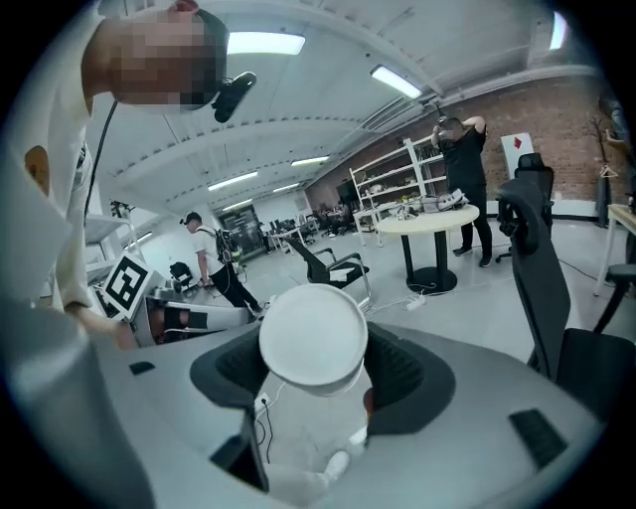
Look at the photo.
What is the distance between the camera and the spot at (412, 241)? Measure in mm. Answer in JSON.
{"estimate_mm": 2636}
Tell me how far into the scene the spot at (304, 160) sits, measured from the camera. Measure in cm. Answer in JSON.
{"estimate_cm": 366.3}
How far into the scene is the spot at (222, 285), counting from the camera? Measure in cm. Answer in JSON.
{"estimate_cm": 165.1}
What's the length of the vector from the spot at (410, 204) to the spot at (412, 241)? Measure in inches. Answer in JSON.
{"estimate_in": 64.1}
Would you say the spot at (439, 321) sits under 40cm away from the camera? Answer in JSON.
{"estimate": false}
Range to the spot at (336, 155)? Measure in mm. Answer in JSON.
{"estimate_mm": 4885}
